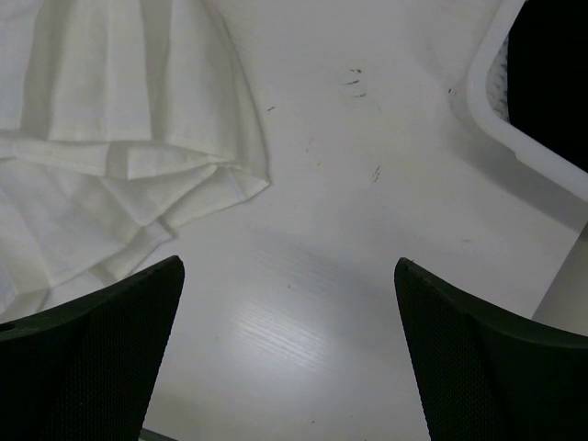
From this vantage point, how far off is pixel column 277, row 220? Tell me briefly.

Looking through the camera, pixel column 277, row 220 is about 34.6 cm away.

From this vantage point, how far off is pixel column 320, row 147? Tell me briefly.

Looking through the camera, pixel column 320, row 147 is about 34.1 cm away.

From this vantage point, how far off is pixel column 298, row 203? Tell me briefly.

Looking through the camera, pixel column 298, row 203 is about 34.6 cm away.

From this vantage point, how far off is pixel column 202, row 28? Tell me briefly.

Looking through the camera, pixel column 202, row 28 is about 27.5 cm away.

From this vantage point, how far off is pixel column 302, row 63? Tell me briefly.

Looking through the camera, pixel column 302, row 63 is about 32.8 cm away.

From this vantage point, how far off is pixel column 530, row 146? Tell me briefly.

Looking through the camera, pixel column 530, row 146 is about 25.3 cm away.

